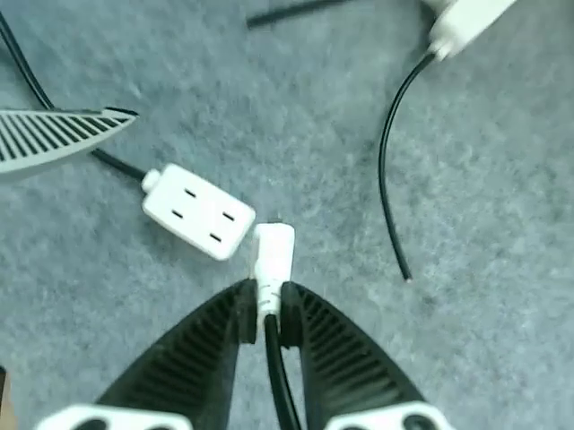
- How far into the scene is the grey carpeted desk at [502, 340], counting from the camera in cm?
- 22.3 cm
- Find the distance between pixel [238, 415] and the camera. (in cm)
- 22.0 cm
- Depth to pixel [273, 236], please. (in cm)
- 13.7 cm
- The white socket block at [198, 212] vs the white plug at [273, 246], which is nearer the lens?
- the white plug
